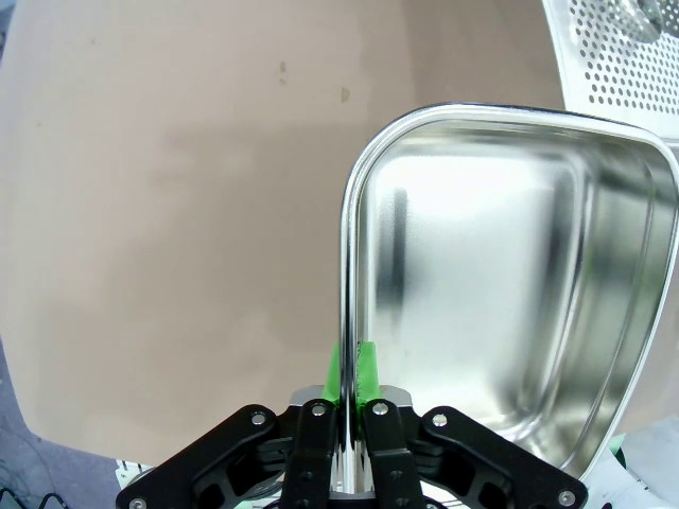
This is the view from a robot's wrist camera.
Could you tell me how far apart the point at <110, 309> and the point at <56, 178> really are? Round it. Say it as you would aloud. Answer: five inches
camera to the point at <56, 178> distance pls
Round it. Say it as you would aloud. Answer: eleven inches
the depth at the point at <177, 94>? Round it. Say it as you would aloud. Answer: eleven inches
